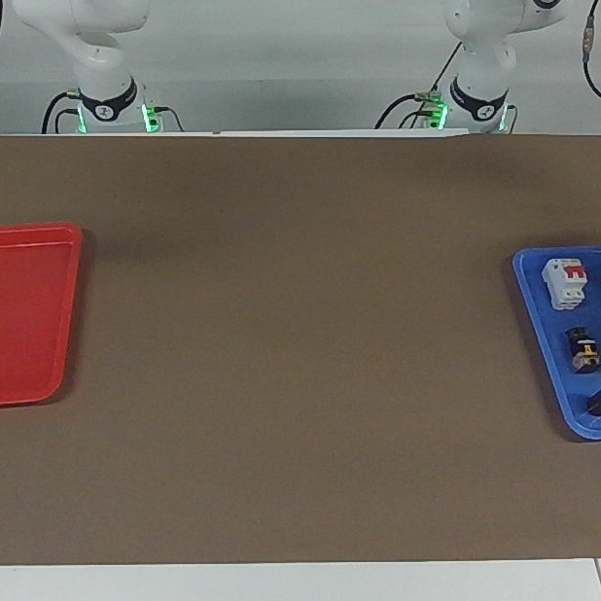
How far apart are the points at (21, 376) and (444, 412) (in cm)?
65.1
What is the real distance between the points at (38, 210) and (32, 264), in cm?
12.3
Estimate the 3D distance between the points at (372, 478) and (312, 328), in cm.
25.5
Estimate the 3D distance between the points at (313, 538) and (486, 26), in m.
0.929
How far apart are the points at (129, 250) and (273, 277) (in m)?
0.266
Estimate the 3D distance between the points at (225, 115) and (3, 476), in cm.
141.3
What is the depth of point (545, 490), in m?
0.840
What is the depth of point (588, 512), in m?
0.823
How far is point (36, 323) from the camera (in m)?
0.975
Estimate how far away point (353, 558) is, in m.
0.786
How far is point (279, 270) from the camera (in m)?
1.051
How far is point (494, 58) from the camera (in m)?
1.199
